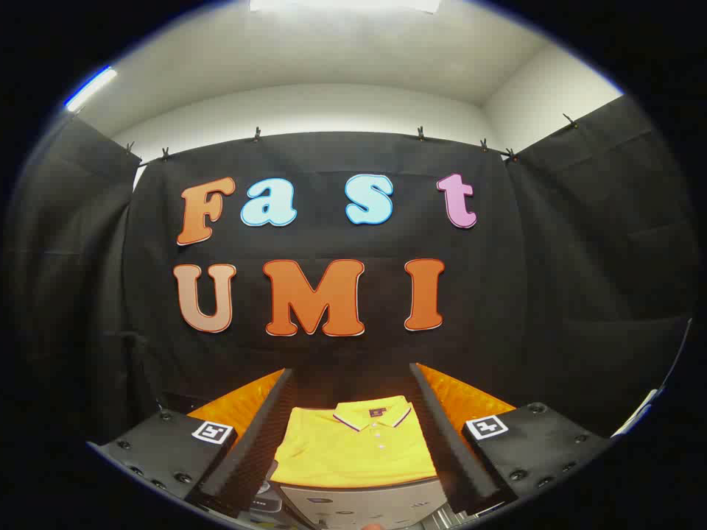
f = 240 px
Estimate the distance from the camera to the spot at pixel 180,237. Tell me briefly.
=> That's 86.4 centimetres.
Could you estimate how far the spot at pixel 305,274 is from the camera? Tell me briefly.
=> I'd estimate 88.3 centimetres.
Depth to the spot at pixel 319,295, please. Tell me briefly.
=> Roughly 87.5 centimetres.
